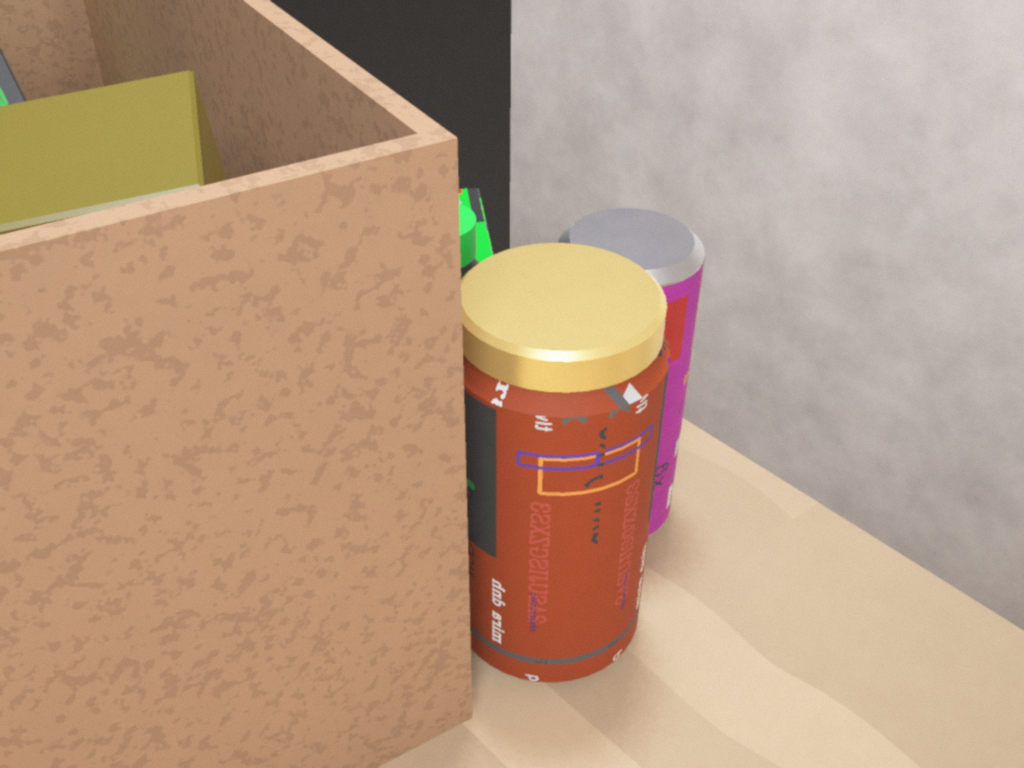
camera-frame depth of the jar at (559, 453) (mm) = 309
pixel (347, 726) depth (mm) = 333
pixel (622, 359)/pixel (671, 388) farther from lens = pixel (671, 388)
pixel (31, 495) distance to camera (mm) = 227
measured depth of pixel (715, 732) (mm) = 367
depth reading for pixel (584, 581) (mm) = 345
